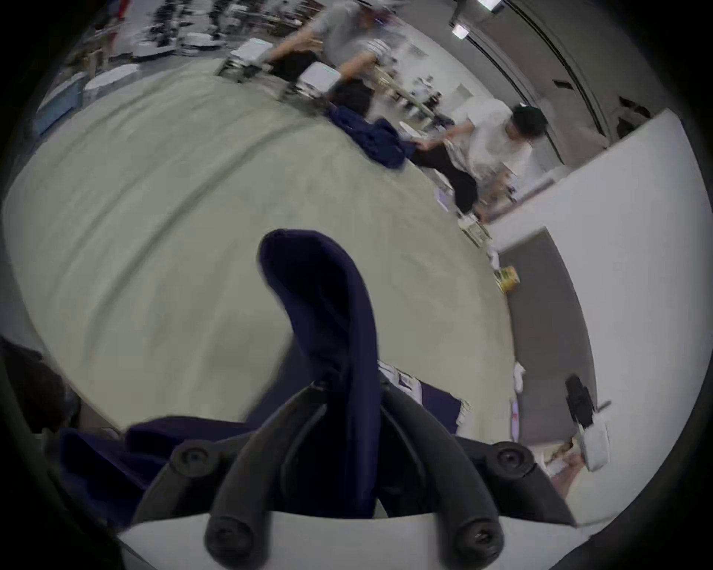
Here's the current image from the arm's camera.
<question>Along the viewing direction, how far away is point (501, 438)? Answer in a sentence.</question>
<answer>From where the picture was taken, point (501, 438) is about 19.6 inches away.</answer>
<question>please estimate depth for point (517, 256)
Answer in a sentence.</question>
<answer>The depth of point (517, 256) is 39.4 inches.</answer>
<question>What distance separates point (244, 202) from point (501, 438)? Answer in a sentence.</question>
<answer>The estimated distance from point (501, 438) to point (244, 202) is 38.7 inches.</answer>
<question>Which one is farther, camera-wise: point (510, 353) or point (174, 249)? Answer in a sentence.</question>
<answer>Of the pair point (510, 353) and point (174, 249), the one farther out is point (510, 353).</answer>
